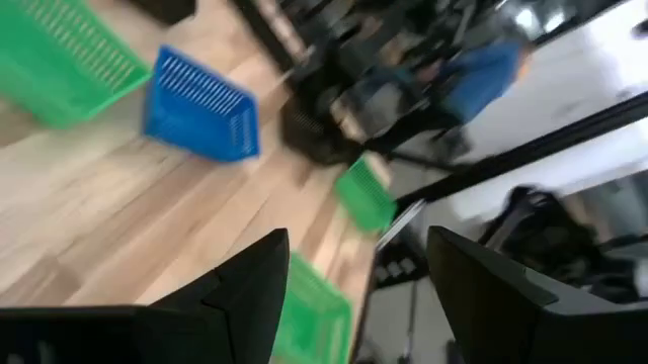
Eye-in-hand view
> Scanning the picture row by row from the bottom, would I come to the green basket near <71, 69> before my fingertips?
no
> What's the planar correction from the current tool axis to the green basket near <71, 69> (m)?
left 0.290m, up 0.054m
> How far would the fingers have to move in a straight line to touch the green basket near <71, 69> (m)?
0.406m
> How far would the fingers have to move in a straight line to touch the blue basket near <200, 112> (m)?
0.437m
